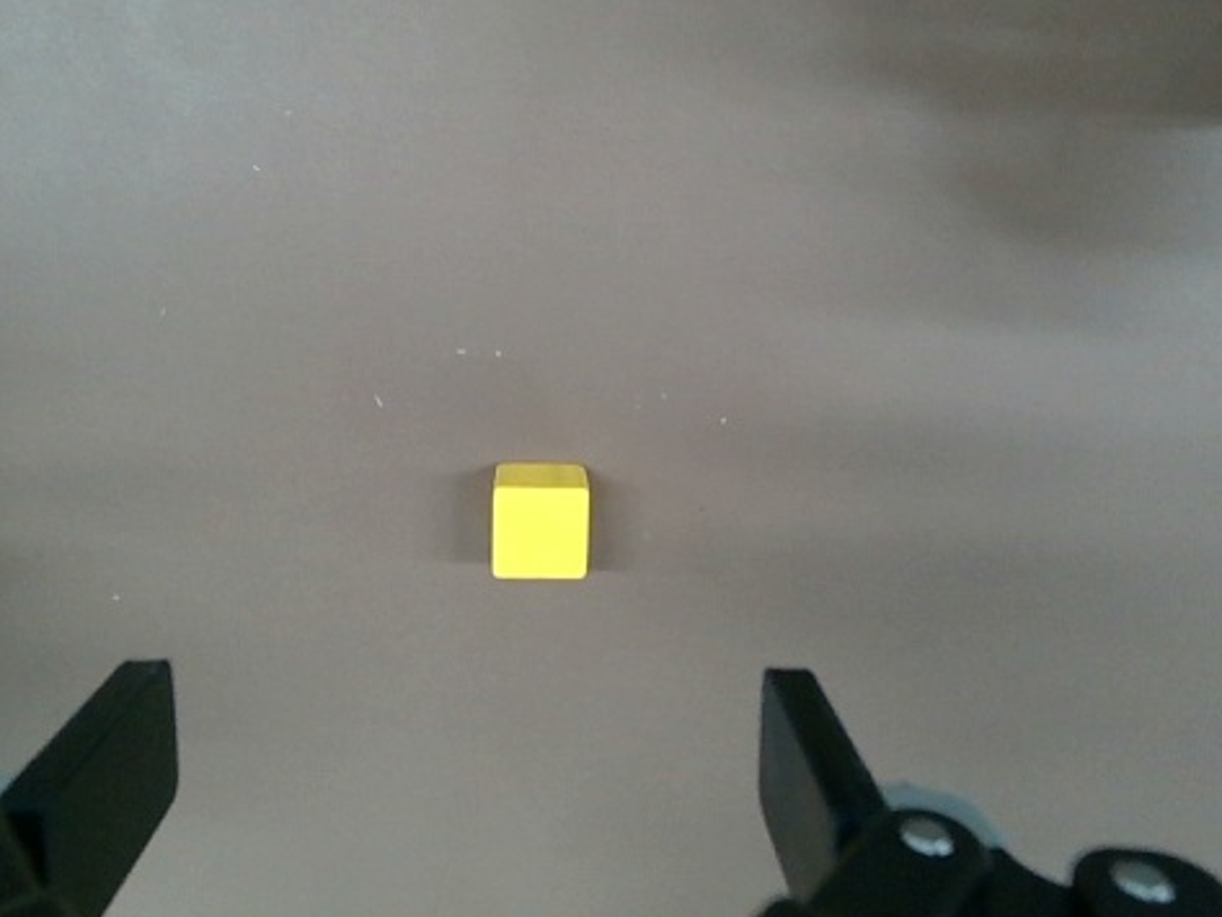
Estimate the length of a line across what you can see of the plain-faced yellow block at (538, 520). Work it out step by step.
Real size ≈ 4.9 cm
Edge pixels: (492, 520), (587, 520)
Apparent size = 587 − 492 = 95 px
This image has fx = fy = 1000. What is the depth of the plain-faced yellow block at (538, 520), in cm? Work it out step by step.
Distance = focal length × real size / apparent size = 1000 × 4.9 / 95 = 51.6 cm
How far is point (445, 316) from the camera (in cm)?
55.4
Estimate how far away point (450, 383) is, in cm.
56.0
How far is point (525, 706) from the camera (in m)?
0.586
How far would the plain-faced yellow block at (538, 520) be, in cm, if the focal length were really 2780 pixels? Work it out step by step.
Distance = focal length × real size / apparent size = 2780 × 4.9 / 95 = 143.4 cm
